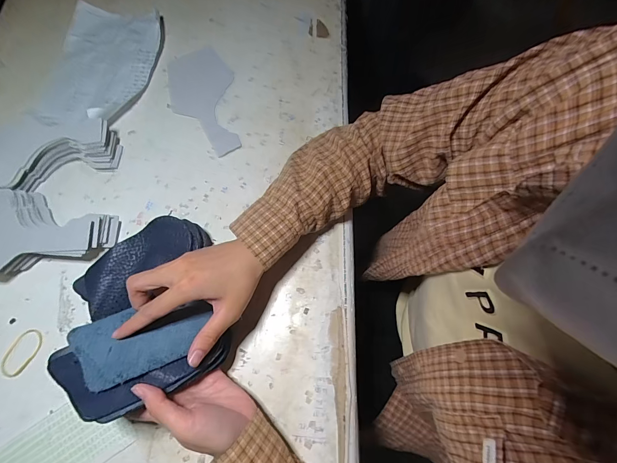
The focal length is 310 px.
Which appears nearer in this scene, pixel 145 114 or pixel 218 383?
pixel 218 383

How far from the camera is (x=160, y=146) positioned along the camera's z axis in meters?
0.445

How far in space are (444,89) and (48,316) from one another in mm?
513

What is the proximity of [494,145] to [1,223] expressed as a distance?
537mm

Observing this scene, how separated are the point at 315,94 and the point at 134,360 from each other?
1.330 ft

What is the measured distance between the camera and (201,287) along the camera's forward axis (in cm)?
28.4

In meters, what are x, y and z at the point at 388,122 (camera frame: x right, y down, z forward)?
(0.088, -0.121, 0.342)

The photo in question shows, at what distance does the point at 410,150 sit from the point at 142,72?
16.89 inches

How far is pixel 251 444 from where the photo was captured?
26.3 centimetres

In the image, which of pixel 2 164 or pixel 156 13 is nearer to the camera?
pixel 2 164

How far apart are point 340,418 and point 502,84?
0.342 m

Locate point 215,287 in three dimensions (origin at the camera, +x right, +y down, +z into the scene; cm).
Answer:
(-8.7, 5.2, 28.9)

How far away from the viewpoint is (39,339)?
36.2 cm

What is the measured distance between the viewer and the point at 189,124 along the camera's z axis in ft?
1.509

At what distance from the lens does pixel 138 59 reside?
0.490m

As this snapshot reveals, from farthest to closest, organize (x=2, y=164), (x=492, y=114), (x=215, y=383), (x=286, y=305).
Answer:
(x=2, y=164) > (x=286, y=305) > (x=215, y=383) > (x=492, y=114)

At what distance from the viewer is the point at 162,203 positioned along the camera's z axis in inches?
16.27

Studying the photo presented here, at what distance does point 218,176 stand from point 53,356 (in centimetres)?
26.0

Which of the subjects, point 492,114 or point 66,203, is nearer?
point 492,114

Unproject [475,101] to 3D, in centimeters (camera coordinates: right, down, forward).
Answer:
(14.2, -11.1, 26.3)

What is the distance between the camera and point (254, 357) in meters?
0.342

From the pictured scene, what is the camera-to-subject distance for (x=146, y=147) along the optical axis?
1.459 ft

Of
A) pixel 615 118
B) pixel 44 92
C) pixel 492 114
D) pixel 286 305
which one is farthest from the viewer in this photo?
pixel 44 92
